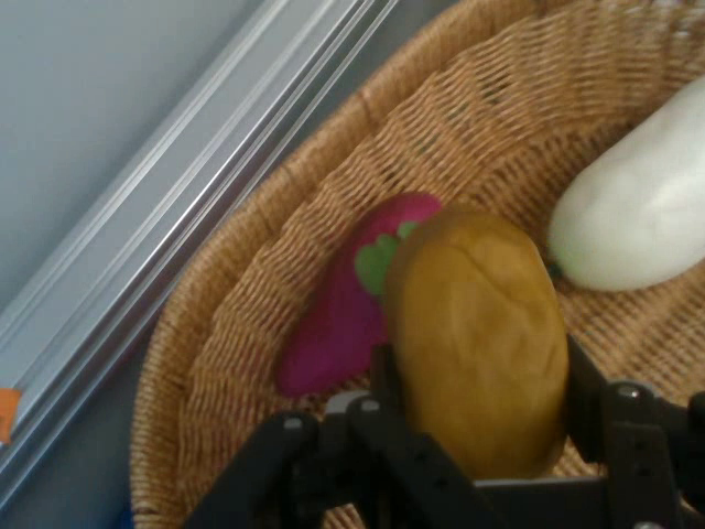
The spot at <652, 367> — depth?
About 300 mm.

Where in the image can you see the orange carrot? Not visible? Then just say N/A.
N/A

Where in the image do you see a yellow-brown potato, and how far from the camera (in millimeters)? Not visible? Then just say N/A.
<476, 335>, 161 mm

In this picture, how far from the camera is the white radish? Not visible? Then just say N/A.
Maybe 276 mm.

quick q: the spot at <25, 434> under 190 mm from the cam? Yes or no?
No

